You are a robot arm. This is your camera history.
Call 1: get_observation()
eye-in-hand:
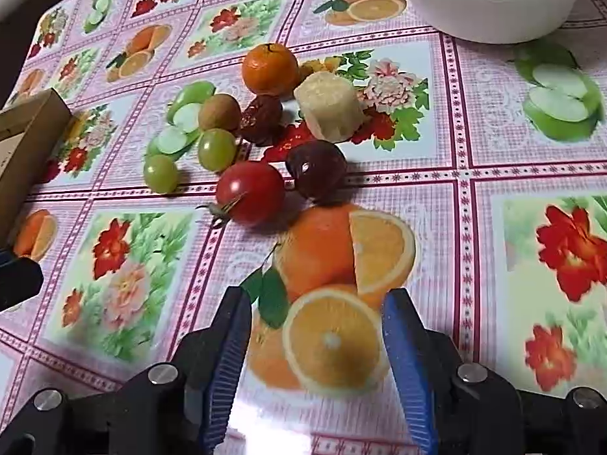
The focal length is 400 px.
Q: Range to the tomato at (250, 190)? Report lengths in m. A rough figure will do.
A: 0.18
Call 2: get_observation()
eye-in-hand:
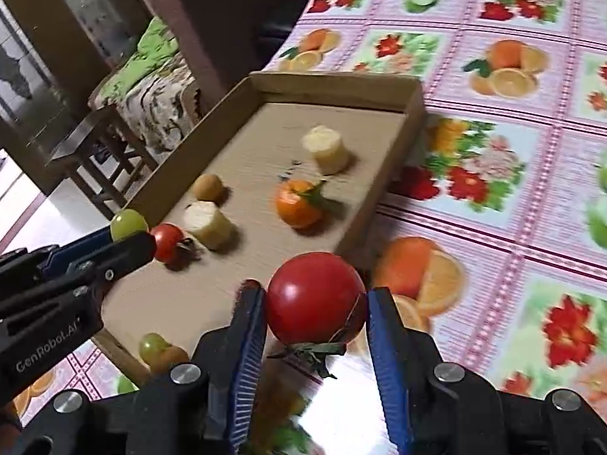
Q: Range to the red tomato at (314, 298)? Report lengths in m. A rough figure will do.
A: 0.11
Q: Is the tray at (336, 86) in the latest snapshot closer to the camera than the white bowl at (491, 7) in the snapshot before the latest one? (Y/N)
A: N
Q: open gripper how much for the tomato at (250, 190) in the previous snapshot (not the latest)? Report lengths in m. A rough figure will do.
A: 0.03
